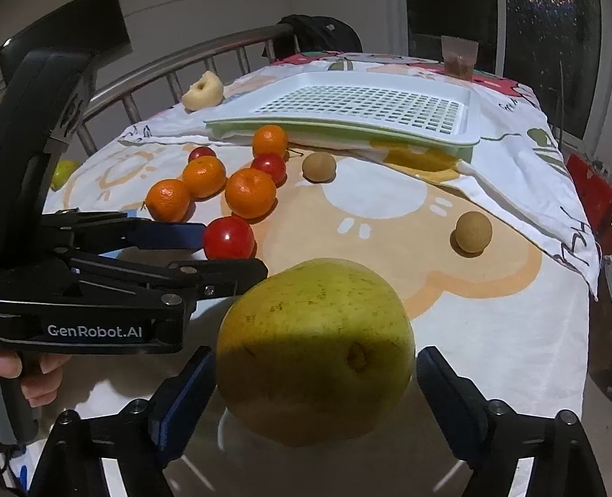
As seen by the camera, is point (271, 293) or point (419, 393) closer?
point (271, 293)

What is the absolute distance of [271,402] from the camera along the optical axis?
6.6 centimetres

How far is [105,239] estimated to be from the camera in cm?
13.8

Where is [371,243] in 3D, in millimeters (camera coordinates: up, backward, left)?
(3, -174, -41)

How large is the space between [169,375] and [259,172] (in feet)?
0.484

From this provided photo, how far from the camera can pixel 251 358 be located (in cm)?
6.9

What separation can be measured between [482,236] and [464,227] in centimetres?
1.3

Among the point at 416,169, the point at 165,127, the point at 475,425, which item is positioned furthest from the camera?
the point at 165,127

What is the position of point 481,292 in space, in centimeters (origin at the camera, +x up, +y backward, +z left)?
(-2.3, -13.7, -10.2)

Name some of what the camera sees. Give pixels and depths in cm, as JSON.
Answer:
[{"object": "railing", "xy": [168, 67], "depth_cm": 57.6}, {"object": "big yellow-green pear", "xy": [315, 351], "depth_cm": 6.4}]

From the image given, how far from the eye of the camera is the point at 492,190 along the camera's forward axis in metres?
0.180

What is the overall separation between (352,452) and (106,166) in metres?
0.484

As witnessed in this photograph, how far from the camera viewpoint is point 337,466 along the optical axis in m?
0.090

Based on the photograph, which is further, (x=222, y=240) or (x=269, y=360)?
(x=222, y=240)

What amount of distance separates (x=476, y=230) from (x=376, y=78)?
36.0cm

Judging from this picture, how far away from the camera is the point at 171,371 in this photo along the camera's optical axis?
12.9 centimetres

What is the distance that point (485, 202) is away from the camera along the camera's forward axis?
0.607ft

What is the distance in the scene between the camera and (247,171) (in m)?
0.196
